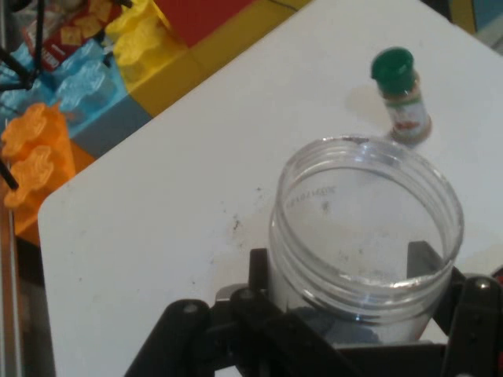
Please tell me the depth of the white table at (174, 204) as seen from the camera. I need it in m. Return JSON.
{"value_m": 0.586}
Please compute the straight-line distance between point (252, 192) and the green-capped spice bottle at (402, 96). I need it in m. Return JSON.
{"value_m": 0.196}
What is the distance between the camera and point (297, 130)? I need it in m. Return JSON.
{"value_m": 0.558}
